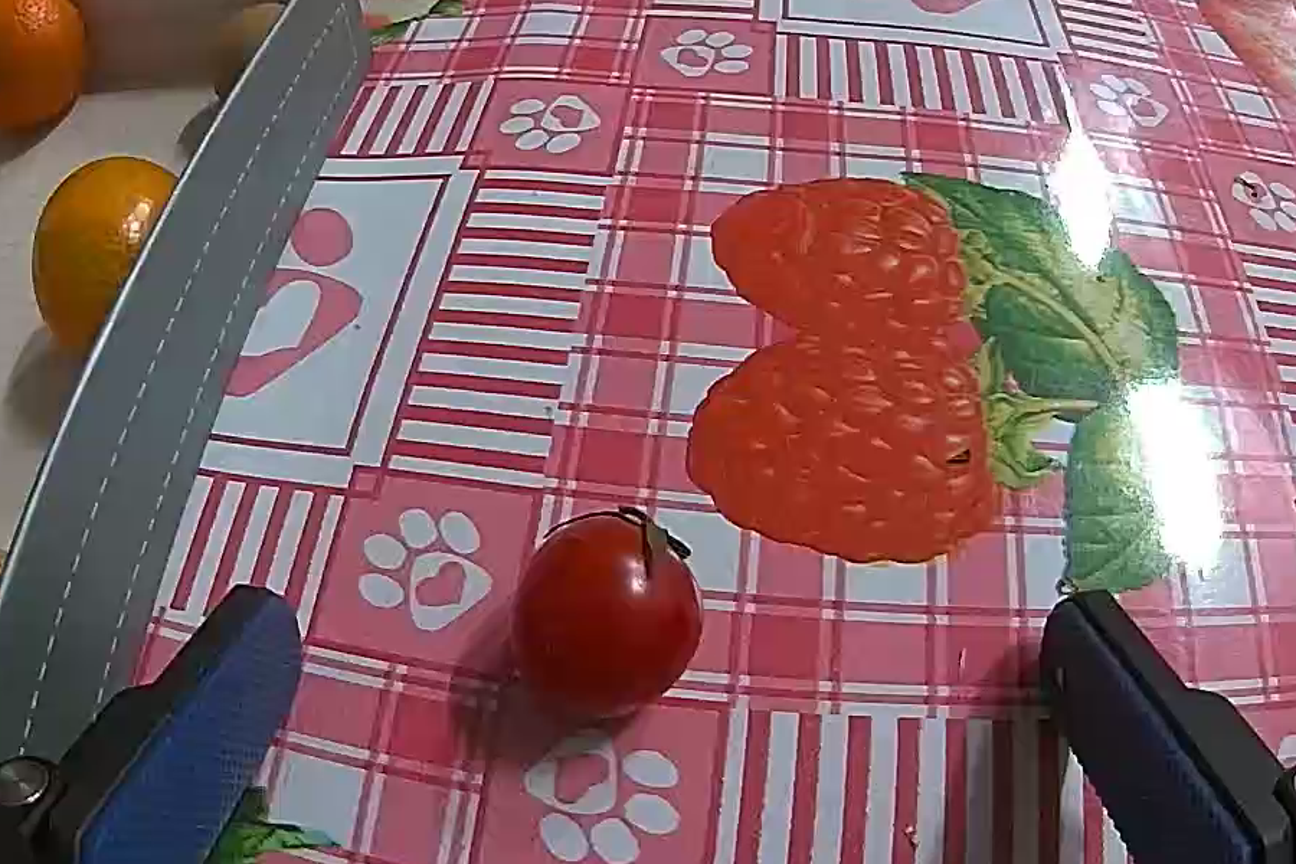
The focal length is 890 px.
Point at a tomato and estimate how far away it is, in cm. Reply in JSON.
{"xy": [606, 617], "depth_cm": 9.7}
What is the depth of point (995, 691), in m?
0.11
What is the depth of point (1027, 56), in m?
0.19
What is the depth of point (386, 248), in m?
0.16
